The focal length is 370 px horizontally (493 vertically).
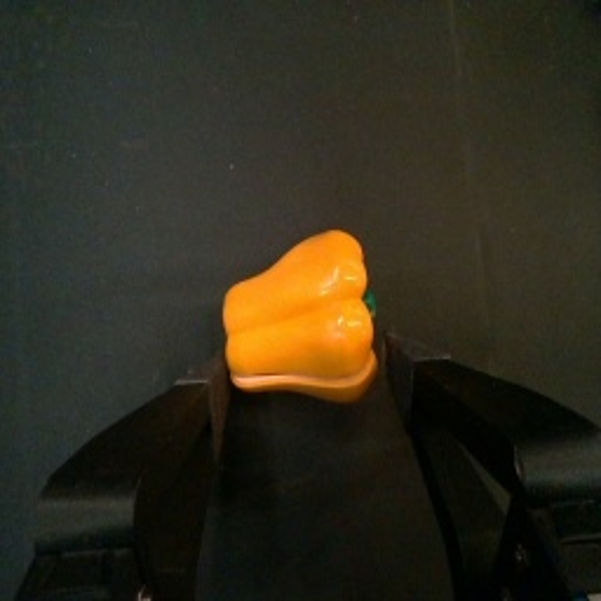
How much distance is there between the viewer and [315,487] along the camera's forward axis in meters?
0.162

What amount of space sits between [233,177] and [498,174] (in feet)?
0.427

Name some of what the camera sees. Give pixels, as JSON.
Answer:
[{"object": "squash", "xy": [301, 313]}]

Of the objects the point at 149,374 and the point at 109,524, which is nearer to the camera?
the point at 109,524

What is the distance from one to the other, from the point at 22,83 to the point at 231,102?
3.26 inches

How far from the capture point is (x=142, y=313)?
151mm

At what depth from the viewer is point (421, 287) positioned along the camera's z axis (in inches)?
6.77

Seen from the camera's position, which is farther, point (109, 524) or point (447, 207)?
point (447, 207)

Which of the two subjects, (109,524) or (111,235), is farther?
(111,235)

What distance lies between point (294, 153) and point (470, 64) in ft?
0.321

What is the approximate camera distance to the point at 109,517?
0.226 ft

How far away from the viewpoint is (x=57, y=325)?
145mm

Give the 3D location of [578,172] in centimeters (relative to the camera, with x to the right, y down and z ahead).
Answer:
(14.5, -5.1, 19.1)

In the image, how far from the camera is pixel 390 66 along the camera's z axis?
0.175 metres

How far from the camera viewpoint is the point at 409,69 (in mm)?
177

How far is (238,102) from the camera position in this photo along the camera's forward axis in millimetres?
162

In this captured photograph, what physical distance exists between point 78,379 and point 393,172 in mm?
151

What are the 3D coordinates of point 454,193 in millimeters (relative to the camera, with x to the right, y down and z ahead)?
(74, -40, 178)
